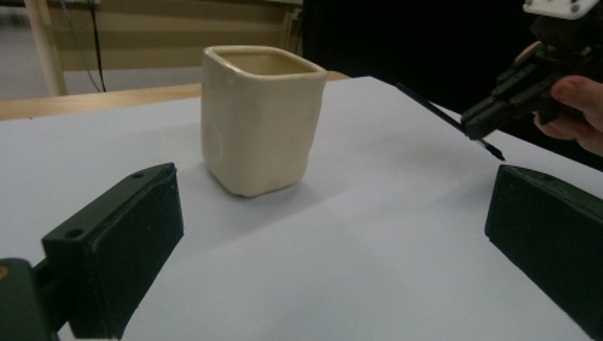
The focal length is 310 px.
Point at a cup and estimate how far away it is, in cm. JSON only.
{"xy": [262, 83], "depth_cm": 20.8}
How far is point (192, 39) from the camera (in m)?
1.54
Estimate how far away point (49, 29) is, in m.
1.20
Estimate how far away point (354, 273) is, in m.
0.22
